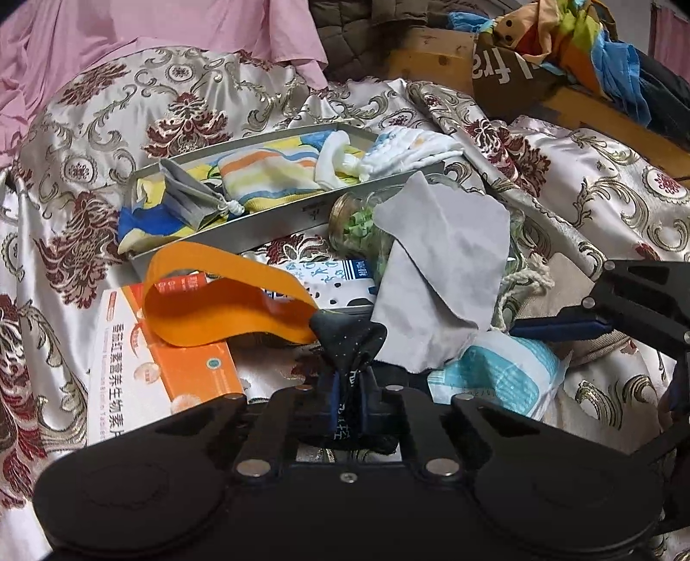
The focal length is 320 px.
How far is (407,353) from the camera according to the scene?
187mm

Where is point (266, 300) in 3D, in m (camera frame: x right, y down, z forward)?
(-0.045, 0.001, 0.175)

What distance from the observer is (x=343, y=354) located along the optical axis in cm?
15.0

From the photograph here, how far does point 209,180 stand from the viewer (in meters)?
0.393

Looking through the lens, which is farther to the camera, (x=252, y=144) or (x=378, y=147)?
(x=252, y=144)

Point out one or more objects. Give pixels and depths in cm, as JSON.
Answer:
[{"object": "grey cloth", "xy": [444, 276], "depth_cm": 19.7}, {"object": "tray", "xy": [276, 221], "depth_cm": 27.5}, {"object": "dark sock", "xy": [351, 340], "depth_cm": 15.8}]

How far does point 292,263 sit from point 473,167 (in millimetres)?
277

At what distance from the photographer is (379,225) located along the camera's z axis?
8.78 inches

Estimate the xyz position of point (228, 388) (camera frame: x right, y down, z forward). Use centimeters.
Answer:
(-5.3, 3.9, 13.0)

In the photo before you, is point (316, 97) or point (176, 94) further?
point (316, 97)

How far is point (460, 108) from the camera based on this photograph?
1.569ft

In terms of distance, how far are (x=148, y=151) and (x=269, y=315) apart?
0.437 meters

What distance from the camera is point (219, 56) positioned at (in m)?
0.503

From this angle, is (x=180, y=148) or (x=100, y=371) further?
(x=180, y=148)

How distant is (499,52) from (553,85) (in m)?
0.114

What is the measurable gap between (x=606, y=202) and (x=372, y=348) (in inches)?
14.60

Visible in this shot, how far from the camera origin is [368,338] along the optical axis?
0.162 meters

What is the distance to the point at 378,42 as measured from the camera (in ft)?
2.043
